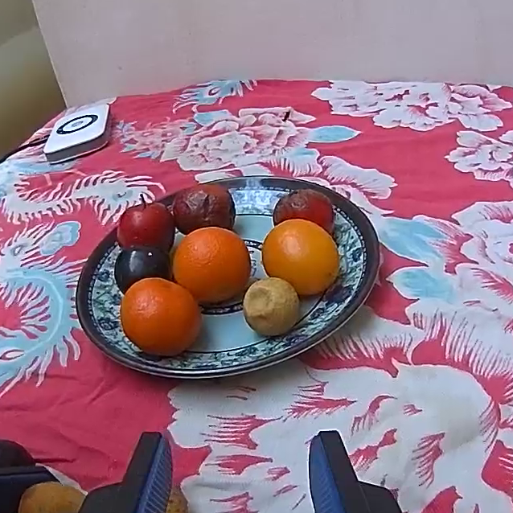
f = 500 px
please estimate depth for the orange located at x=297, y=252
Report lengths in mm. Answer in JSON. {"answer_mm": 207}
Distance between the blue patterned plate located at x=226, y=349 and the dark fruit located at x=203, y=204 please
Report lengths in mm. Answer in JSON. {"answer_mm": 82}
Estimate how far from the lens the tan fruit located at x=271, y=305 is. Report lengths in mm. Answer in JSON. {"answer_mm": 195}
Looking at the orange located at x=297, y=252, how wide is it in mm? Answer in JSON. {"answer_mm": 35}
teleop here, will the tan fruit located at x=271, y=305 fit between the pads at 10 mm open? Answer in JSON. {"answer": false}
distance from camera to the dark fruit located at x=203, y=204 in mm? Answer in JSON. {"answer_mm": 247}
